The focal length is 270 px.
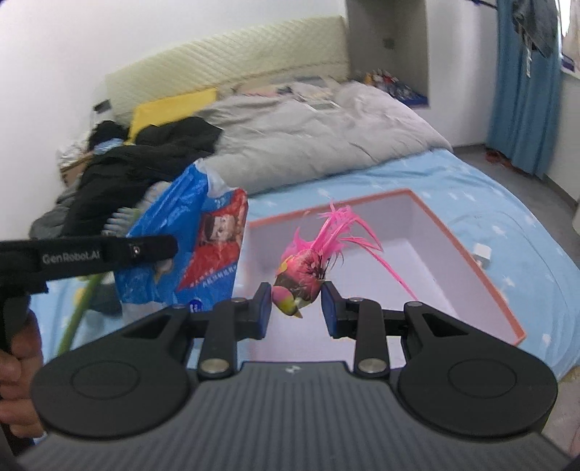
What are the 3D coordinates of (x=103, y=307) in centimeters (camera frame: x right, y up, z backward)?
(-39.0, -17.0, -42.9)

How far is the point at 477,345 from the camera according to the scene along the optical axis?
0.183ft

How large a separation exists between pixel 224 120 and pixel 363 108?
0.569m

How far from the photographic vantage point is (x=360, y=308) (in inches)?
3.66

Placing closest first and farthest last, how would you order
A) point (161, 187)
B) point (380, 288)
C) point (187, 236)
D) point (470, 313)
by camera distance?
point (187, 236) < point (470, 313) < point (380, 288) < point (161, 187)

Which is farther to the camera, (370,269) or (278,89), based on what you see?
(278,89)

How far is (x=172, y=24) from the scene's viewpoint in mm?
1394

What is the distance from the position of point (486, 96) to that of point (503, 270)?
1.962m

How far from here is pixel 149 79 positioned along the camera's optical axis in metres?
1.538

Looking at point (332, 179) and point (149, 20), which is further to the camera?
point (149, 20)

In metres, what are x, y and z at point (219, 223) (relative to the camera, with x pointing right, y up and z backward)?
(-0.061, 0.001, -0.211)

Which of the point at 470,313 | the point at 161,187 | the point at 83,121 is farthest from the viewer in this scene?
the point at 83,121

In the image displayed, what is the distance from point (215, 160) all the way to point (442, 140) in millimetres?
791

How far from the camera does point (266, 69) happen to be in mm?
1665

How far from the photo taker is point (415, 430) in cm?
3.5

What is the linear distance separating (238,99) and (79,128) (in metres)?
1.545

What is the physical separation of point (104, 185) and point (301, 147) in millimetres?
572

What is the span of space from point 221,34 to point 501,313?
2035 millimetres

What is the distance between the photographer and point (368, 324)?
78mm

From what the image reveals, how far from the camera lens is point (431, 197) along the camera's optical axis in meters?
0.628

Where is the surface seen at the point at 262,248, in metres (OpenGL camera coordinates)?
(-0.059, -0.044, -0.491)

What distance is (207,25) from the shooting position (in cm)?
145.6

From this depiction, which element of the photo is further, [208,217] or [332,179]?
[332,179]
